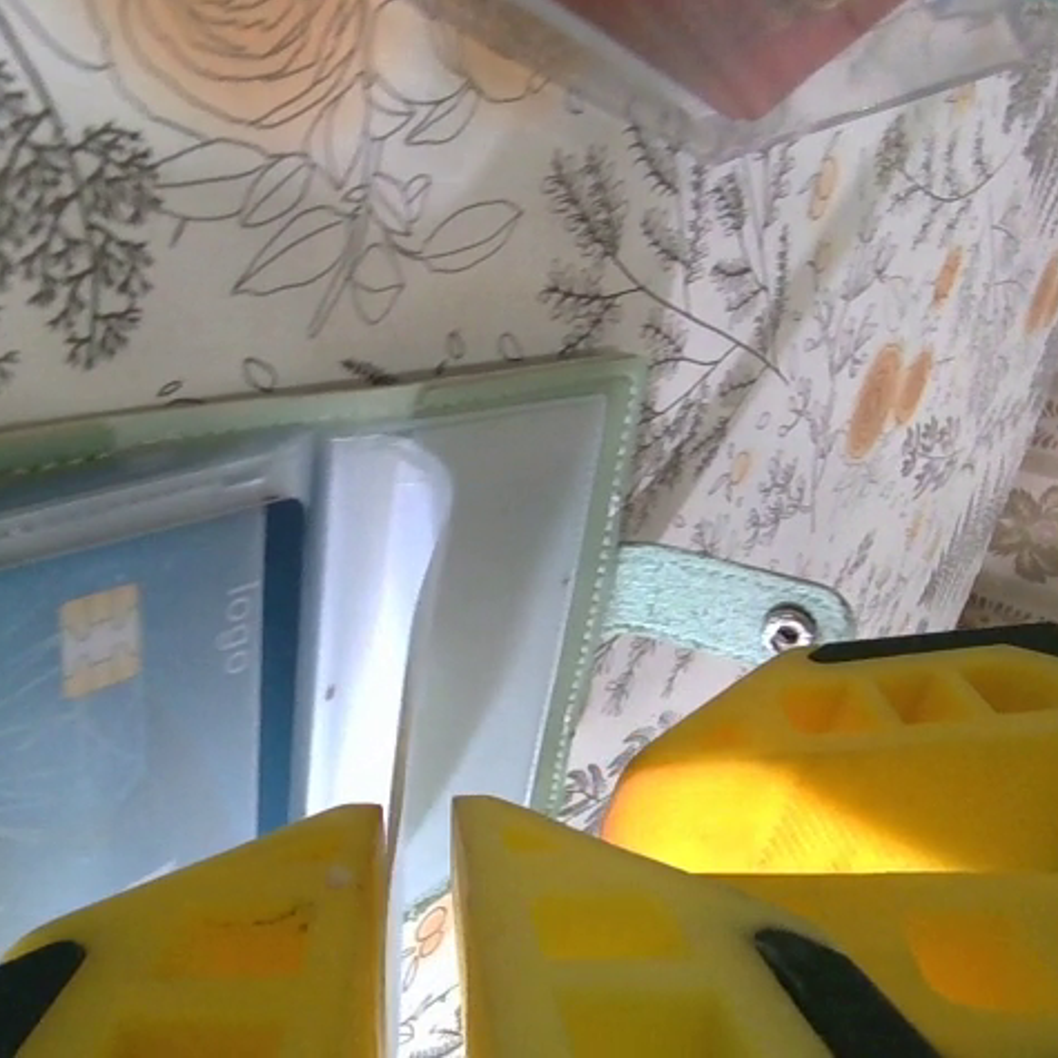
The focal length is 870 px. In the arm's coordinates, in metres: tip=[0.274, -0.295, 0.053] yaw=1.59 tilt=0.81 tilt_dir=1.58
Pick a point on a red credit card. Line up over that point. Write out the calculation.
Red credit card: at (740, 45)
Spot straight below the gripper: (267, 735)
Gap right in the image ≈ 0.087 m
Gap up in the image ≈ 0.078 m
Image right, in the arm's axes = (cos(yaw), sin(yaw)) = (cos(1.59), sin(1.59)) = (-0.019, 1.000)
Image up, in the arm's axes = (-sin(yaw), cos(yaw)) = (-1.000, -0.019)
Move = gap right · image right + gap up · image up = 0.087 · (-0.019, 1.000) + 0.078 · (-1.000, -0.019) = (-0.080, 0.086) m
Target = tip + move = (0.274, -0.295) + (-0.080, 0.086) = (0.194, -0.209) m
Distance to move = √((-0.080)² + 0.086²) = 0.117 m
Lined up before the move (within 0.02 m)? 0.117 ≥ 0.02, so no
